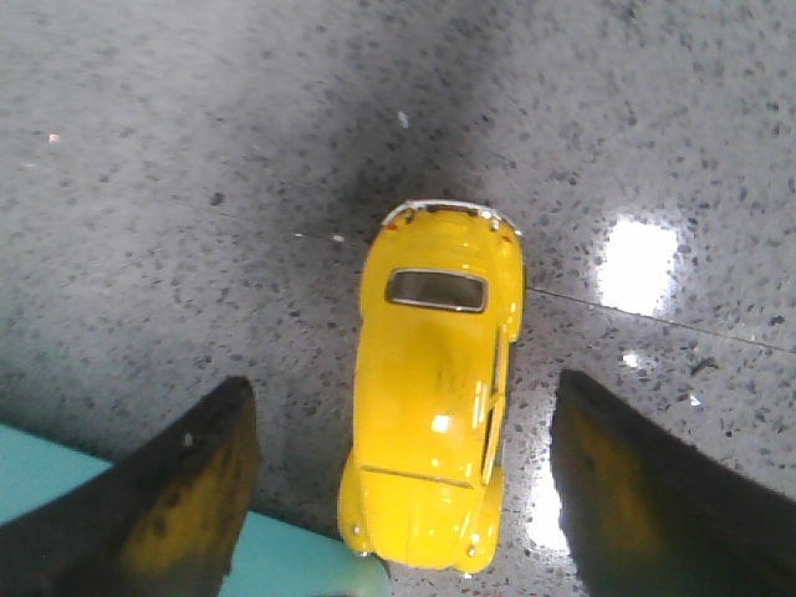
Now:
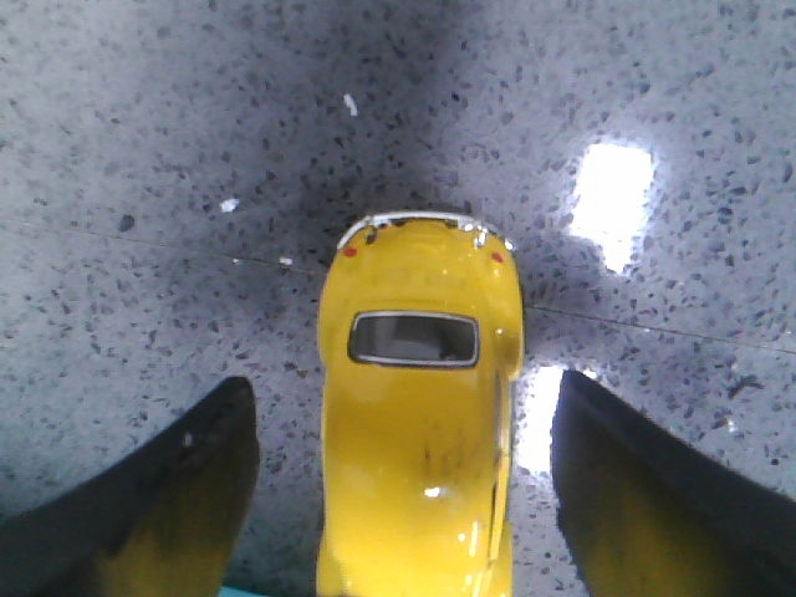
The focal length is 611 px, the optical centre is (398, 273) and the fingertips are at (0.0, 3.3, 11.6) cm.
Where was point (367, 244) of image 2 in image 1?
[406, 223]
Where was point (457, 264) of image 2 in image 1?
[475, 240]
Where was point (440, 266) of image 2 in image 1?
[462, 240]
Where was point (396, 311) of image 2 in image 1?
[425, 269]
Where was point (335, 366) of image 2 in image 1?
[373, 310]
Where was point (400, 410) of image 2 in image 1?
[422, 340]
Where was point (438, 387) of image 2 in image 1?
[452, 326]
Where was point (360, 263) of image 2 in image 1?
[399, 235]
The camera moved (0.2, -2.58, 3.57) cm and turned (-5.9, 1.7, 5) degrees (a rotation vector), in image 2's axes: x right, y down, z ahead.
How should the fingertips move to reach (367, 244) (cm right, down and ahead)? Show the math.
Match in image 1: (406, 223)
Lens distortion: small
Without the rotation = (406, 223) rotated by (5.9, -1.7, -5) degrees = (381, 159)
Disparity in y = 159 - 244 = -85 px
Pixels from centre = 159 - 273 = -114 px
Depth = (focal length * move down - pixels from centre * move ahead) / disparity = (611 * (-2.58) - (-114) * 3.57) / (-85) = (-1576.38 - (-406.98)) / (-85) = -1169.4 / (-85) = 13.8 cm
Right of the camera = (x - centre x) * depth / focal length = (367 - 398) * 13.8 / 611 = -0.7 cm
Down from the camera = (y - centre y) * depth / focal length = (244 - 273) * 13.8 / 611 = -0.7 cm
From the fingertips = (right, down, depth) - fingertips = (-0.7, -0.7, 13.8) - (0.0, 3.3, 11.6) = (-0.7, -4.0, 2.2) cm
Between the fingers? no
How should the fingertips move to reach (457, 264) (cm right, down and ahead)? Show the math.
Match in image 1: (475, 240)
Lens distortion: small
Without the rotation = (475, 240) rotated by (5.9, -1.7, -5) degrees = (451, 171)
Disparity in y = 171 - 264 = -93 px
Pixels from centre = 171 - 273 = -102 px
Depth = (focal length * move down - pixels from centre * move ahead) / disparity = (611 * (-2.58) - (-102) * 3.57) / (-93) = (-1576.38 - (-364.14)) / (-93) = -1212.24 / (-93) = 13.0 cm
Right of the camera = (x - centre x) * depth / focal length = (457 - 398) * 13.0 / 611 = 1.3 cm
Down from the camera = (y - centre y) * depth / focal length = (264 - 273) * 13.0 / 611 = -0.2 cm
From the fingertips = (right, down, depth) - fingertips = (1.3, -0.2, 13.0) - (0.0, 3.3, 11.6) = (1.3, -3.5, 1.4) cm
Between the fingers? no
